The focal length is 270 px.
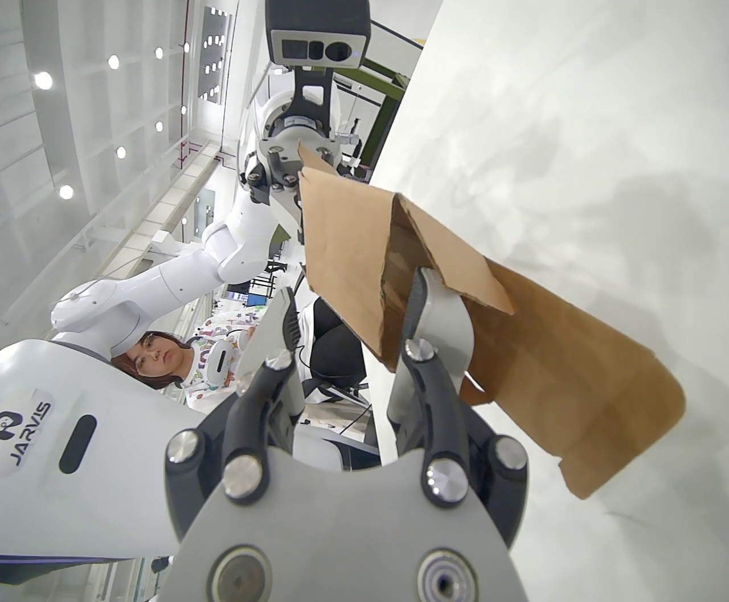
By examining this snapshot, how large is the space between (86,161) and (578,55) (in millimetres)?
5499

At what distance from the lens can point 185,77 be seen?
15.417 feet

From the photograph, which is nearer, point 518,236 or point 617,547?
point 617,547

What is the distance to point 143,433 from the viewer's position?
1.177ft

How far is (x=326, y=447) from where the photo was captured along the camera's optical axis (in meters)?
0.56

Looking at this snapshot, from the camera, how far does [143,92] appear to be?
408.3 centimetres

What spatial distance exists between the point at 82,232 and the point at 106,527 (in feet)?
17.22

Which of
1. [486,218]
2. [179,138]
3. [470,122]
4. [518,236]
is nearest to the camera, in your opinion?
[518,236]

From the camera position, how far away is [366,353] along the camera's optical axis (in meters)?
0.51

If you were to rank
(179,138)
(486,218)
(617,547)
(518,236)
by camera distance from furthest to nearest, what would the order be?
(179,138) → (486,218) → (518,236) → (617,547)

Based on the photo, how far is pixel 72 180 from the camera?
11.286 feet

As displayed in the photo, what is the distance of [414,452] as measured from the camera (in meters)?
0.06

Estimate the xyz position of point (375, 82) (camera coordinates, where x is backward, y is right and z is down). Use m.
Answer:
(-0.708, 0.040, -0.535)

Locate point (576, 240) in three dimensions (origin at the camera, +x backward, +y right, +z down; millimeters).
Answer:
(-189, 157, -31)

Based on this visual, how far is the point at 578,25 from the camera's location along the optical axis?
20.1 centimetres

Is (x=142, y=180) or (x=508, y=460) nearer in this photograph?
(x=508, y=460)

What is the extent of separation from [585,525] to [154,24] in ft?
20.70

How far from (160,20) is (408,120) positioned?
5915mm

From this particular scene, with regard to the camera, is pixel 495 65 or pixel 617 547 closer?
pixel 617 547

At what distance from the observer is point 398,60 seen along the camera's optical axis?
3.688 ft

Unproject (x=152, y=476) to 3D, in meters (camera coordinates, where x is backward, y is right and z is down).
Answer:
(-0.340, -0.285, 0.265)

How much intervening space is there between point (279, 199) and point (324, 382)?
75.3cm

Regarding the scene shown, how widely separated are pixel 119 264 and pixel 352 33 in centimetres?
593.6
